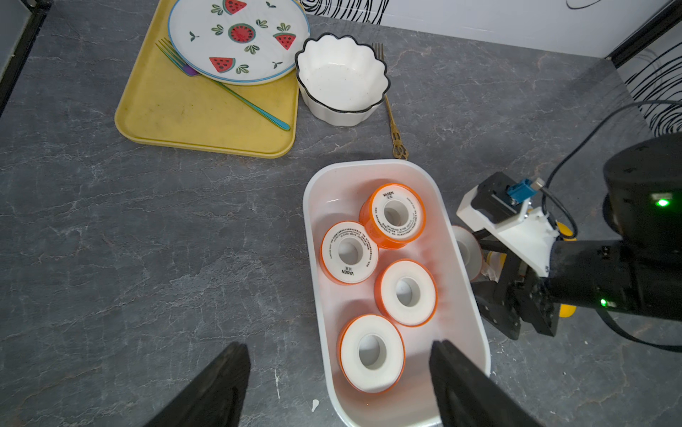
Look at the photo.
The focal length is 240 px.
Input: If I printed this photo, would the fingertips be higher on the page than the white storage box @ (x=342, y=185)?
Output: no
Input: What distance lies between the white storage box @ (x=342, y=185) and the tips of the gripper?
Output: 22.4 centimetres
